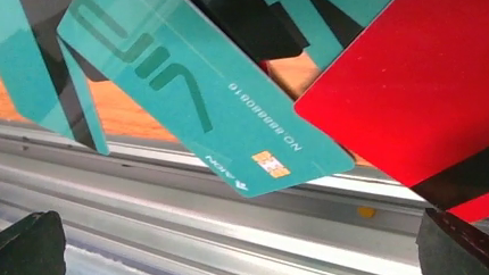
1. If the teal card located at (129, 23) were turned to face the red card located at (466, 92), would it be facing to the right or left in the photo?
Right.
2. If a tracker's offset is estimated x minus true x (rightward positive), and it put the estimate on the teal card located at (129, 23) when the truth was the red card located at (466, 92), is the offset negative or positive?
Negative.
